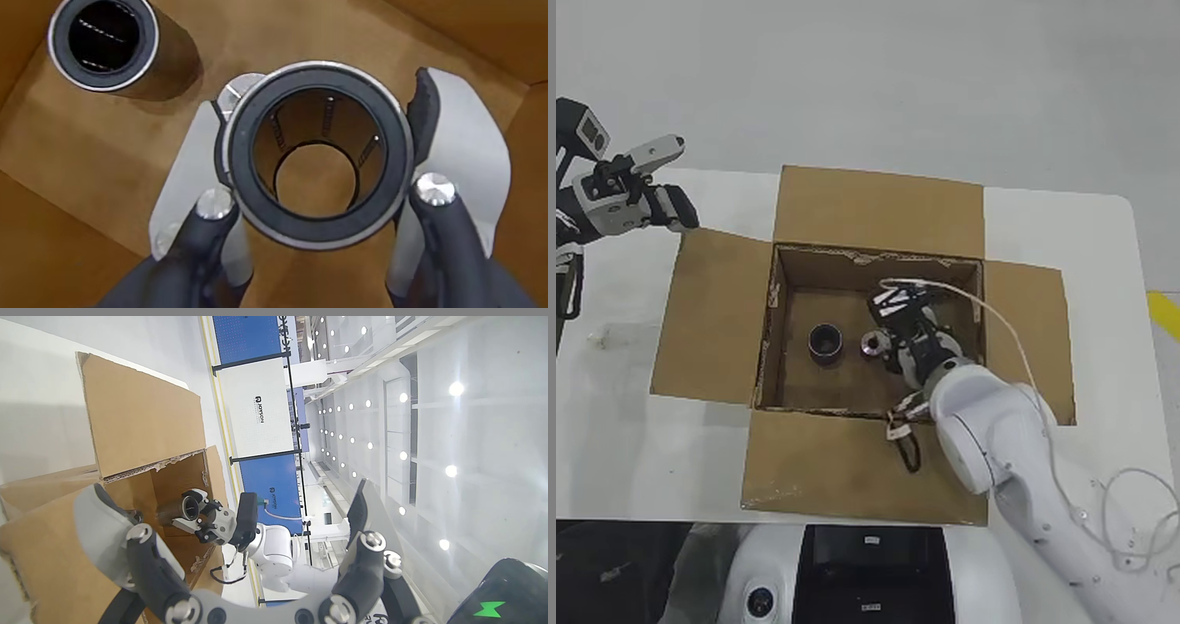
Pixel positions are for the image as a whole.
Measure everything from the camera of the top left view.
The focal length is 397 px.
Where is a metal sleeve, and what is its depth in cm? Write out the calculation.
Position in the image: (395, 157)
Endpoints: (282, 67), (350, 246)
Span in pixels = sqrt((350 - 282)**2 + (246 - 67)**2) = 191 px
True span ~ 4.9 cm
Distance from the camera = focal length * true span / span in pixels = 397 * 4.9 / 191 = 10.2 cm
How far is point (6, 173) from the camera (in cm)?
23.7
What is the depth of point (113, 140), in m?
0.241
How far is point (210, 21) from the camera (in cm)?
24.8
